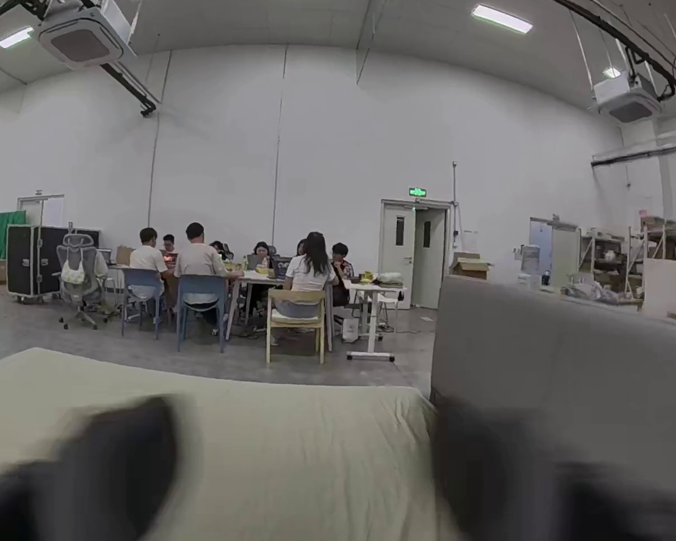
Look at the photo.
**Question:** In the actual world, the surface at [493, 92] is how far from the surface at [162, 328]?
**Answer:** roughly 831 centimetres

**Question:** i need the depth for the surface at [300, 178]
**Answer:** roughly 595 centimetres

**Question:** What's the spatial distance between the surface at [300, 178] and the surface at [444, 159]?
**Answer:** roughly 307 centimetres

